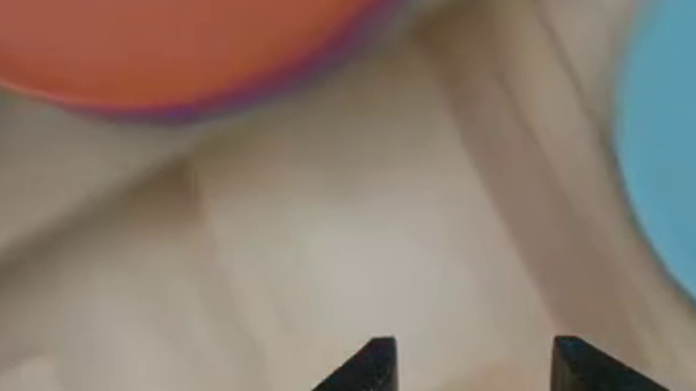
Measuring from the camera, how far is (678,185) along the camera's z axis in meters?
0.248

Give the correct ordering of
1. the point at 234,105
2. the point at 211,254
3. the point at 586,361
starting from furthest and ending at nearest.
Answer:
1. the point at 211,254
2. the point at 234,105
3. the point at 586,361

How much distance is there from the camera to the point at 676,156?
0.821 feet

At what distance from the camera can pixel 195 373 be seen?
283 millimetres

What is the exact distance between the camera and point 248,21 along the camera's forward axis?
8.49 inches

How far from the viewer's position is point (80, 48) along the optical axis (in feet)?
0.738

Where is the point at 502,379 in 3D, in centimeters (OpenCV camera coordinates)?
(6.2, 7.3, 25.5)

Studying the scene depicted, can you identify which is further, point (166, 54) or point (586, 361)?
point (166, 54)

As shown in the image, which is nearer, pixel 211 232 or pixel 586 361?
pixel 586 361

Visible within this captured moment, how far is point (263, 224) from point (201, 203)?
2.9cm

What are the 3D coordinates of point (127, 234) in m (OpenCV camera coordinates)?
(-0.095, 0.018, 0.300)

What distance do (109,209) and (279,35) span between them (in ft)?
0.447

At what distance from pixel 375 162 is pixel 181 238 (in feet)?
0.295

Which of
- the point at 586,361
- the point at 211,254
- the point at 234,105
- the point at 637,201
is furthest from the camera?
the point at 211,254

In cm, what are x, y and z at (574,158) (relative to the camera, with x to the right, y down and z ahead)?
(9.2, -1.5, 26.2)

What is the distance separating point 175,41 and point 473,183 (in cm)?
12.4

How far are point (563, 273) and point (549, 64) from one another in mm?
86

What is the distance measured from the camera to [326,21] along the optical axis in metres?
0.208

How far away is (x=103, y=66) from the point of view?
8.69 inches

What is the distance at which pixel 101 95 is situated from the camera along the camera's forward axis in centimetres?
21.5

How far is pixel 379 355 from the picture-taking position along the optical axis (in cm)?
9.7

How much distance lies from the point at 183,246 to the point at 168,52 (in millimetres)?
101
